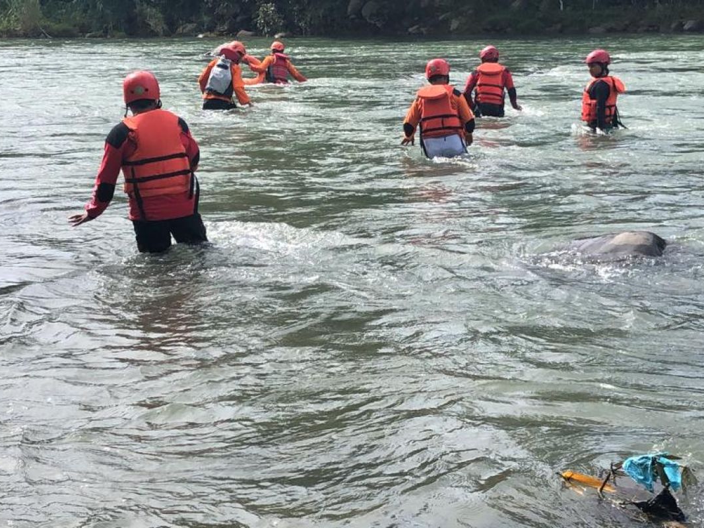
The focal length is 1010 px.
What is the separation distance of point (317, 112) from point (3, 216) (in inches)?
344

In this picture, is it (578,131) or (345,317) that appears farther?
(578,131)

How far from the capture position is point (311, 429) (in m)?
5.08

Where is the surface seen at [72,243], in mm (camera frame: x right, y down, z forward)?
(-2583, -186, 9398)

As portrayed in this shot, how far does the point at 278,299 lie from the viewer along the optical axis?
731 centimetres

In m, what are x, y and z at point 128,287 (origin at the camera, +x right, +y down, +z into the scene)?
(-1.71, 0.18, 7.74)

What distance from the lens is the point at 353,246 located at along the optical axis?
8.83 metres

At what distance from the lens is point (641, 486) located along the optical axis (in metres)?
4.08

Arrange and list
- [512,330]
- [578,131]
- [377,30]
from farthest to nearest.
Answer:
1. [377,30]
2. [578,131]
3. [512,330]

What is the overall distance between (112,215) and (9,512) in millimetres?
6527

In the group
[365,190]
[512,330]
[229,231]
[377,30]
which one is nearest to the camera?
[512,330]

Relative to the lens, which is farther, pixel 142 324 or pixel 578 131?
pixel 578 131

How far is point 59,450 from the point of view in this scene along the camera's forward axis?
4.97 m

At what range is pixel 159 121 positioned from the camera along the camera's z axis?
792 centimetres

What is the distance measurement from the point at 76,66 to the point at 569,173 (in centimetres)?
2263

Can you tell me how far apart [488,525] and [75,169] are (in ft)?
34.2

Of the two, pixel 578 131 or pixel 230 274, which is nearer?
pixel 230 274

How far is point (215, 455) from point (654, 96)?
1613 cm

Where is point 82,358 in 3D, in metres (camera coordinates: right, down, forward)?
(-1.66, 0.58, 6.25)

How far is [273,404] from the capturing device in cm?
544

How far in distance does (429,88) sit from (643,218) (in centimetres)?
342

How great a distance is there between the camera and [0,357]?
6349 mm

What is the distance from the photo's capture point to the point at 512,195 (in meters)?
10.9
